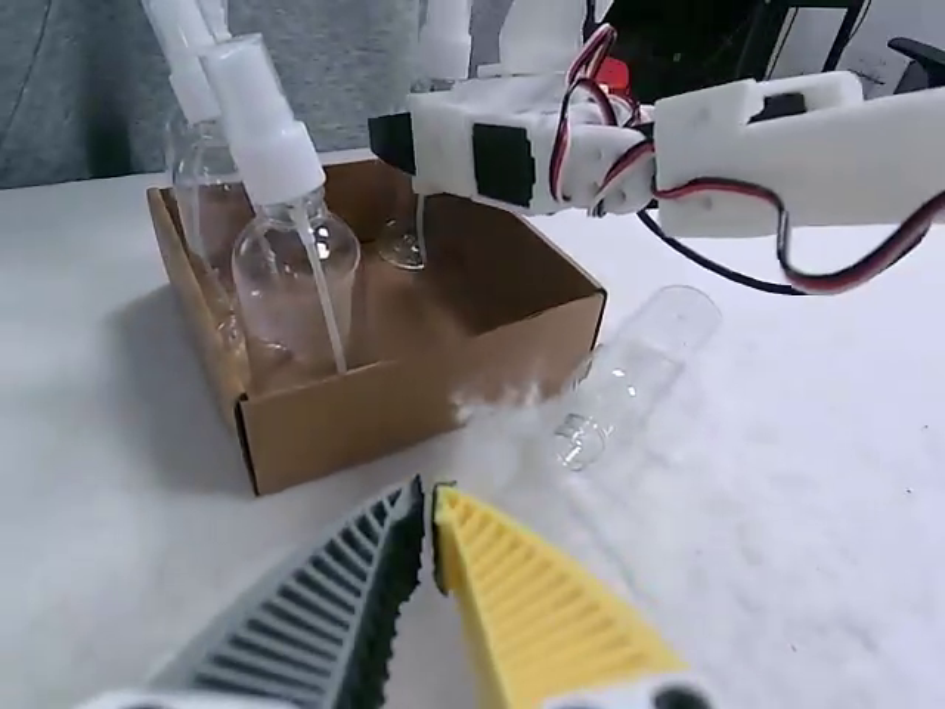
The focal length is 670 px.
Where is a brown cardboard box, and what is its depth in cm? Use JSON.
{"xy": [480, 350], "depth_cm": 26.2}
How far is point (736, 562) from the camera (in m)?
0.24
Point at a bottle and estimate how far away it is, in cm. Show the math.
Location: (297, 254)
Edge pixels: (267, 51), (311, 377)
Span in the image = √((311 - 267)² + (377 - 51)²) = 329 px
Actual span ≈ 10.5 cm
Depth = focal length · actual span / span in the image = 670 · 10.5 / 329 = 21.4 cm
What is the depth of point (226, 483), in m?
0.25
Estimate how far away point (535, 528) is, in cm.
24.9
